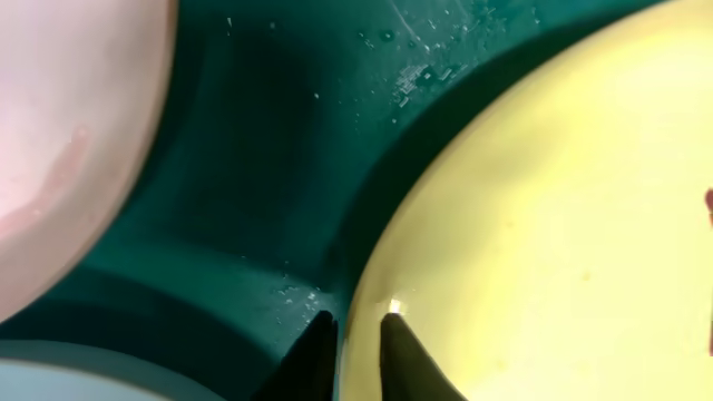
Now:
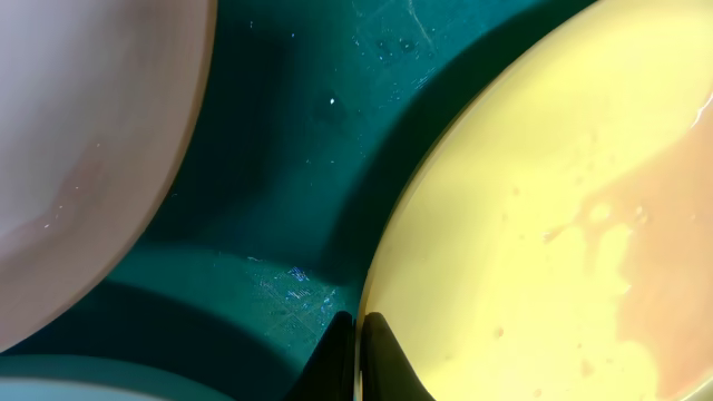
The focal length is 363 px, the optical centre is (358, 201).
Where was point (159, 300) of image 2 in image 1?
[145, 292]
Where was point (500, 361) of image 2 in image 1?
[498, 369]
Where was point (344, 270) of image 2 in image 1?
[330, 266]
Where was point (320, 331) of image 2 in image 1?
[306, 329]
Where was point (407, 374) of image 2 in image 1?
on the gripper
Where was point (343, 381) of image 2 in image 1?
on the gripper
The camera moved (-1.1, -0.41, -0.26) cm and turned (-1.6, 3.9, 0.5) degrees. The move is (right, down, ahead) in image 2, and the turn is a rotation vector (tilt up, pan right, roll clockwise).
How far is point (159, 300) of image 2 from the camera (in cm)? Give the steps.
In image 1: (145, 292)
Lens distortion: small
With the camera's turn undone = (145, 292) rotated by (1.6, -3.9, -0.5) degrees = (113, 287)
Shift in x = 113 - 159 = -46 px
Pixels from centre = 113 - 358 = -245 px
Depth = (focal length * move right - pixels from centre * move ahead) / shift = (363 * (-1.1) - (-245) * (-0.26)) / (-46) = (-399.3 - 63.7) / (-46) = -463 / (-46) = 10.1 cm
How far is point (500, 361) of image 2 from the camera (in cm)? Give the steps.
In image 1: (498, 369)
Lens distortion: small
With the camera's turn undone = (498, 369) rotated by (1.6, -3.9, -0.5) degrees = (470, 352)
Shift in x = 470 - 500 = -30 px
Pixels from centre = 470 - 358 = 112 px
Depth = (focal length * move right - pixels from centre * move ahead) / shift = (363 * (-1.1) - 112 * (-0.26)) / (-30) = (-399.3 - (-29.12)) / (-30) = -370.18 / (-30) = 12.3 cm
